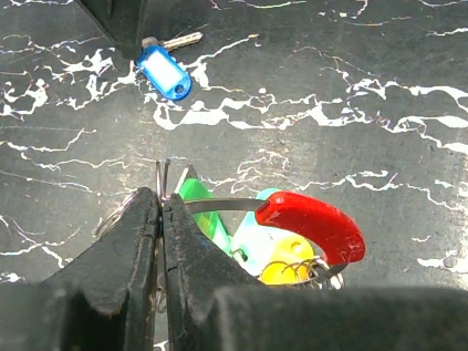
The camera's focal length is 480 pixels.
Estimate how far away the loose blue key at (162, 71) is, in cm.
34.5
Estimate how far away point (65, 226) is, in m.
0.320
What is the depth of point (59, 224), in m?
0.322
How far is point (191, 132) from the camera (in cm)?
31.5
